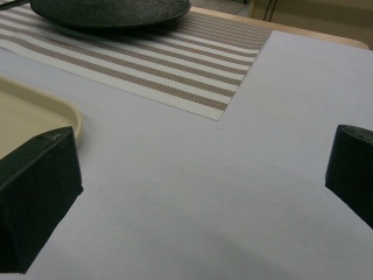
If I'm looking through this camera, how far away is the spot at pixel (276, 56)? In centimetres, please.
The spot at pixel (276, 56) sits about 29.0 cm away.
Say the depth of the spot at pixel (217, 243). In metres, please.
Roughly 0.128 m from the viewpoint.
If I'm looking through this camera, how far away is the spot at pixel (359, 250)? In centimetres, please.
Looks like 12.8 cm.
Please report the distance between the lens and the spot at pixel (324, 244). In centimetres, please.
It's about 13.0 cm away.
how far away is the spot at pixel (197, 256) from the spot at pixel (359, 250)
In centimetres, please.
Looks like 8.3 cm.
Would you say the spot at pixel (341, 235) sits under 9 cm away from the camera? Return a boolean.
false
